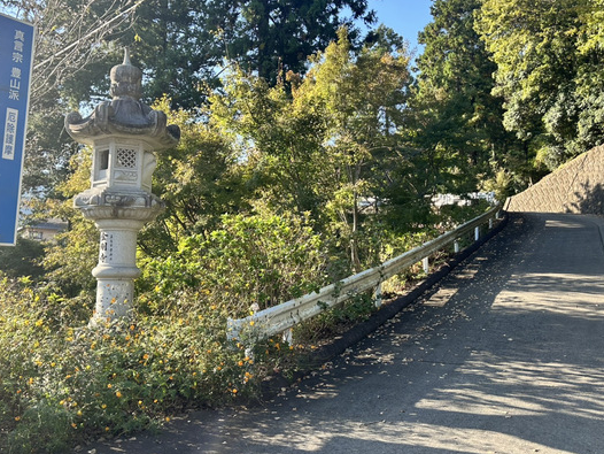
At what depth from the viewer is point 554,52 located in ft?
81.7

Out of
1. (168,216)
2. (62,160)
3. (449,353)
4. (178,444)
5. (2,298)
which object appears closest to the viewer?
(178,444)

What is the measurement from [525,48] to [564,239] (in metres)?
12.9

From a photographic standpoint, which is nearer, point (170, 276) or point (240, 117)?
point (170, 276)

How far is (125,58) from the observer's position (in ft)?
20.0

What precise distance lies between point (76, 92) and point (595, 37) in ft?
64.1

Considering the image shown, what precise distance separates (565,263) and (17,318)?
11325mm

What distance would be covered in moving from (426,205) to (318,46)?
533 inches

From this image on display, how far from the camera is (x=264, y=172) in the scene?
11.6 m

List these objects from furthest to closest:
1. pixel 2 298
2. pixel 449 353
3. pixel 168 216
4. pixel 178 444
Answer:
1. pixel 168 216
2. pixel 449 353
3. pixel 2 298
4. pixel 178 444

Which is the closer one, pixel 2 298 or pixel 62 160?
pixel 2 298

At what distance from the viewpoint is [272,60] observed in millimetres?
21705

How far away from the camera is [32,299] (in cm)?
496

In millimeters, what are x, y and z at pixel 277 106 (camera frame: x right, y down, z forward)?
(-588, -2850, 11753)

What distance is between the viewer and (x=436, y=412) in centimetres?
437

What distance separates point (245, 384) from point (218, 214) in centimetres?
740

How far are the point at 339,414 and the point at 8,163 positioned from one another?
401 cm

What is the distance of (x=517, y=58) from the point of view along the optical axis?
25235 mm

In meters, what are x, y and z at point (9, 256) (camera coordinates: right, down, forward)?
(-8.68, 0.88, 14.75)

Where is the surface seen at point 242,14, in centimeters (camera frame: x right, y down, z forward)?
(-268, -961, 2225)

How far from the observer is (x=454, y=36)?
37.0 m

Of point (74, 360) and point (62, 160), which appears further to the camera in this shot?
point (62, 160)

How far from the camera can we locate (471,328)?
6.99 m
